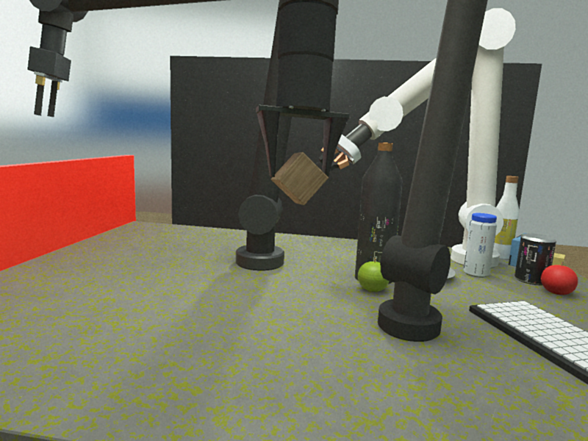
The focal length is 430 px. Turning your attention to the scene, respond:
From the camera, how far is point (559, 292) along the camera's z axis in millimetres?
924

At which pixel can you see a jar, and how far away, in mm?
(480, 245), 1017 mm

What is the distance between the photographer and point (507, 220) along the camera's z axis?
1194 mm

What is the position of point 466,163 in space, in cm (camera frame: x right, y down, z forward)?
(63.7, -21.1, 157.7)

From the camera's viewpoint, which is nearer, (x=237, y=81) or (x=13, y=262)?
(x=13, y=262)

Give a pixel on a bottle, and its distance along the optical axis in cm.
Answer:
[509, 218], 119.2 cm

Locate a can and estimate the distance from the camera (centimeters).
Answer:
(533, 257), 99.0 centimeters

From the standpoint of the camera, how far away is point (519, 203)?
5.167ft

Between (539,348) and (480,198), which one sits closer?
(539,348)

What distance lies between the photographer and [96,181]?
124.1 cm

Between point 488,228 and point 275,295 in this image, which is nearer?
point 275,295

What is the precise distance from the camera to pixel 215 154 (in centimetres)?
172.3

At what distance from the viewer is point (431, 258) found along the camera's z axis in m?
0.667

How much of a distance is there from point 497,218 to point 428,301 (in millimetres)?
498

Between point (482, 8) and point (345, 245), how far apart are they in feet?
2.431

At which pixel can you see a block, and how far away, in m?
(300, 178), 0.442 m

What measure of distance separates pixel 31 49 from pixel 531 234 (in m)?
1.241

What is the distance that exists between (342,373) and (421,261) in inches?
8.45

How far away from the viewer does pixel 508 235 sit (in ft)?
3.941

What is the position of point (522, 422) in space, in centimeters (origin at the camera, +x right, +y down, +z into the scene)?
(27.2, 24.1, 50.7)

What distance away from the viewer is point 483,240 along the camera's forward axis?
1013mm
